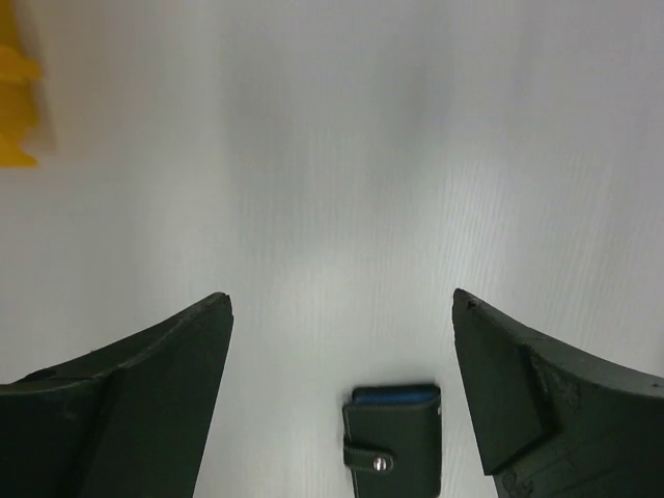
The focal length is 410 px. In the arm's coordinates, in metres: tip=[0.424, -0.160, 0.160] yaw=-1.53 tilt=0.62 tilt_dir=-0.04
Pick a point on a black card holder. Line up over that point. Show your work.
Black card holder: pixel (392, 450)
Spot straight below the gripper: (330, 227)
Error right in the image ≈ 0.048 m
Error up in the image ≈ -0.181 m
Image right, in the arm's axes = (cos(yaw), sin(yaw)) = (cos(-1.53), sin(-1.53)) = (0.041, -0.999)
Image up, in the arm's axes = (-sin(yaw), cos(yaw)) = (0.999, 0.041)
Move = error right · image right + error up · image up = 0.048 · (0.041, -0.999) + (-0.181) · (0.999, 0.041) = (-0.179, -0.055) m
Target = tip + move = (0.424, -0.160) + (-0.179, -0.055) = (0.245, -0.215) m
Distance to move = √((-0.179)² + (-0.055)²) = 0.187 m
Lined up already (within 0.02 m)? 0.187 ≥ 0.02, so no
